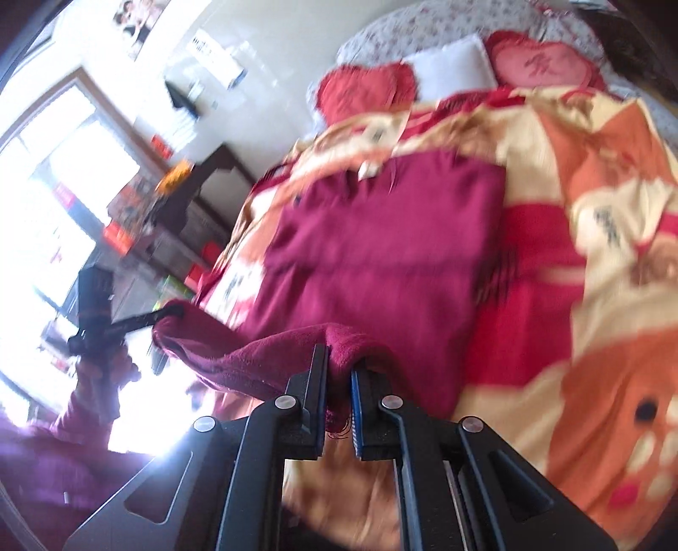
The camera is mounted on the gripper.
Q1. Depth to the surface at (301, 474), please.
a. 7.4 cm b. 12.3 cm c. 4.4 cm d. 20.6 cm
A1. d. 20.6 cm

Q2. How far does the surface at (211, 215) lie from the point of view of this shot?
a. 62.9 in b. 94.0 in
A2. b. 94.0 in

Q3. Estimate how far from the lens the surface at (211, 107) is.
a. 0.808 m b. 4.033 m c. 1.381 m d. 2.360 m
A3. c. 1.381 m

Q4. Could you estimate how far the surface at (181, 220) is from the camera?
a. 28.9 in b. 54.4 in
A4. b. 54.4 in

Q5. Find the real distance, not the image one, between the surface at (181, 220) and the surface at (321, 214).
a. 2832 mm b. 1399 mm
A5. b. 1399 mm

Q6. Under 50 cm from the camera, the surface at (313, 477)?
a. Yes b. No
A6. a. Yes

